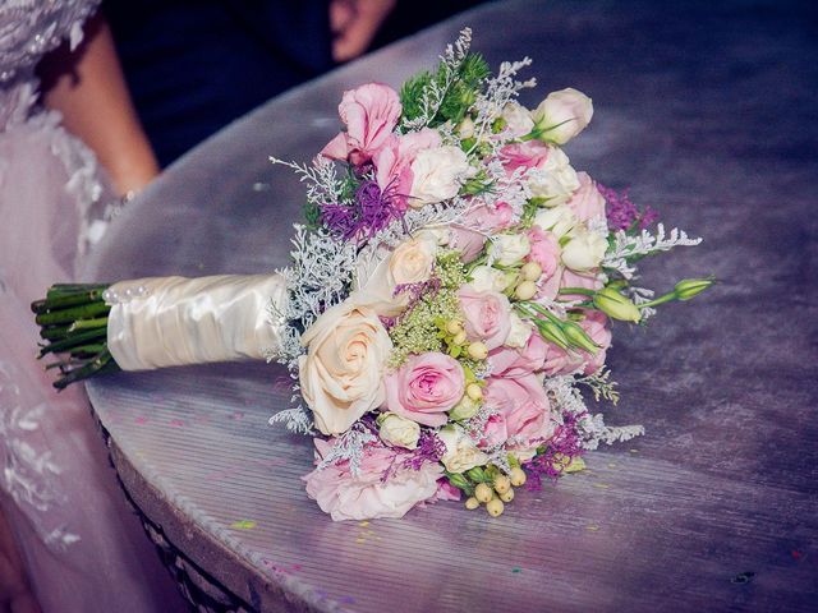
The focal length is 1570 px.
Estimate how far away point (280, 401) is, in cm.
92.0
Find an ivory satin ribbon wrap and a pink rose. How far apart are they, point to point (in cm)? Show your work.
Ivory satin ribbon wrap: at (194, 319), depth ≈ 95.4 cm
Pink rose: at (371, 484), depth ≈ 81.9 cm
Gap in the image plane ≈ 14.0 cm
Depth gap = 95.4 − 81.9 = 13.5 cm
Straight-line distance = √(gap in the image plane² + depth gap²) = √(14.0² + 13.5²) = 19.4 cm
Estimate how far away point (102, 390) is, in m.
0.95
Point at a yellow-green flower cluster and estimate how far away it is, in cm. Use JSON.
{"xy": [430, 312], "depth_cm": 81.6}
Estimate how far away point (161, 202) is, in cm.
118.0
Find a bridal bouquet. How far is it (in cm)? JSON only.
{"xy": [417, 296], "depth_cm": 80.8}
